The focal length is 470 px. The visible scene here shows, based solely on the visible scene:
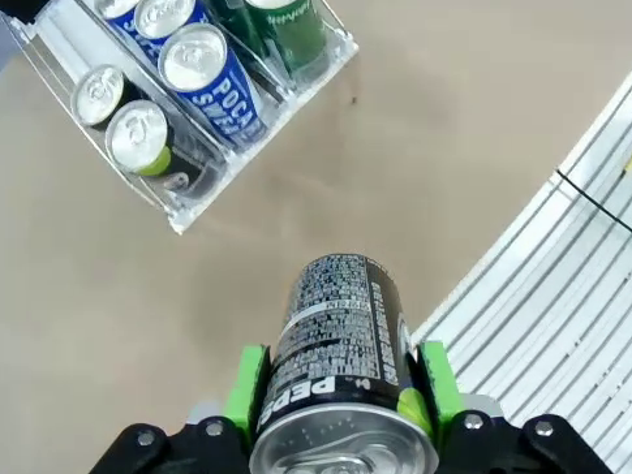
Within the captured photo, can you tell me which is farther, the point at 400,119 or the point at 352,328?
the point at 400,119

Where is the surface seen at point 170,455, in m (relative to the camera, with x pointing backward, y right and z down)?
(-0.102, -0.036, 0.053)

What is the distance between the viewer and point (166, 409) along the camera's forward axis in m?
0.42

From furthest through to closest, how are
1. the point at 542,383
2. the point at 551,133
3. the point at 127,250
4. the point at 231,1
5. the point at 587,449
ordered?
the point at 542,383, the point at 127,250, the point at 551,133, the point at 231,1, the point at 587,449

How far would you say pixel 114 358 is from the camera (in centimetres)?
43.8

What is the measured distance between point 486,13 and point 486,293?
1.025 ft

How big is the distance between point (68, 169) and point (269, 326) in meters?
0.28

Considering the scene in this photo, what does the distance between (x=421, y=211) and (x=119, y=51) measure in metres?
0.37

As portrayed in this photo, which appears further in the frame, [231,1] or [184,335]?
[184,335]

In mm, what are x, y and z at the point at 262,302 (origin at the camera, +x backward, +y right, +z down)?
(-423, -49, 60)

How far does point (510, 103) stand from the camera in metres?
0.41

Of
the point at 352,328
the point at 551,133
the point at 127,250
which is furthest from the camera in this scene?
the point at 127,250

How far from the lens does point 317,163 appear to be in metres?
0.43

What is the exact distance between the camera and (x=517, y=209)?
1.312 feet

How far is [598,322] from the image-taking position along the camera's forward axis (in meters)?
0.50

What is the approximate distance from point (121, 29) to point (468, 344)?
48.1cm

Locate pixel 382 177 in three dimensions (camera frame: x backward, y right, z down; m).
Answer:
(-0.420, 0.060, -0.054)

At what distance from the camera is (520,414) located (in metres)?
0.50

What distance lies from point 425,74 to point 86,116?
12.10 inches

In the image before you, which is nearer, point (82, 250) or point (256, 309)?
point (256, 309)

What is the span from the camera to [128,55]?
1.534 ft

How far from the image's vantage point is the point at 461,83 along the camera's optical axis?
1.375ft

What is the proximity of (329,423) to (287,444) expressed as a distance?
1.2 centimetres
